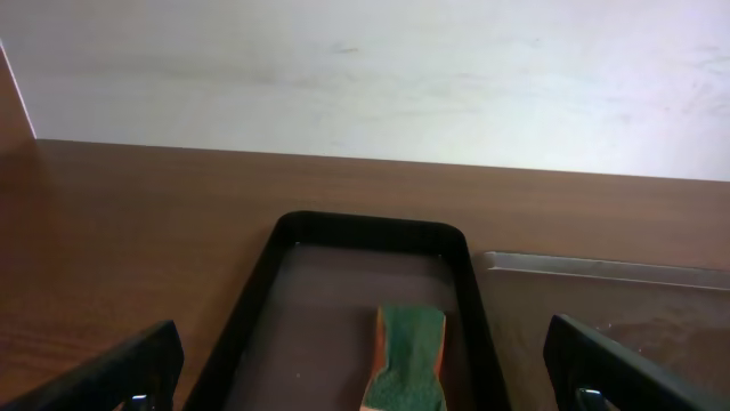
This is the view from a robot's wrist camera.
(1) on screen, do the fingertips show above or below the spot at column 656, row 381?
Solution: In the image, the fingertips are above the spot at column 656, row 381.
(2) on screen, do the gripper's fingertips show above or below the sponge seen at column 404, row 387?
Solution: In the image, the gripper's fingertips are above the sponge seen at column 404, row 387.
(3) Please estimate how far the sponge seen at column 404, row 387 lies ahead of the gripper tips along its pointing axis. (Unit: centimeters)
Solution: Still 9.1 cm.
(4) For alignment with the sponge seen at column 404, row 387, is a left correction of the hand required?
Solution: nope
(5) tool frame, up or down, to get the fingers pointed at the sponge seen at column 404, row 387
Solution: It's down in the gripper's frame.
